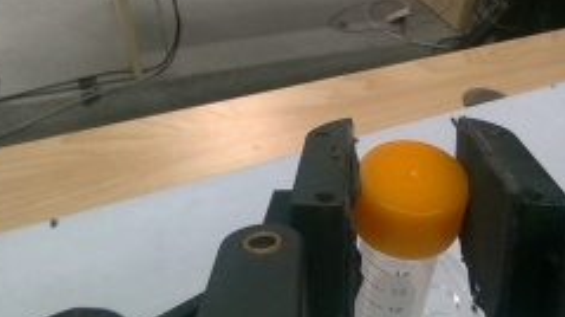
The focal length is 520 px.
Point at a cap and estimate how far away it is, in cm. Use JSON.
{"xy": [412, 197], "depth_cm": 9.0}
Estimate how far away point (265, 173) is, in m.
0.341
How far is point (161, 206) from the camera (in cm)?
31.1
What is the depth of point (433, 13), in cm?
207.7
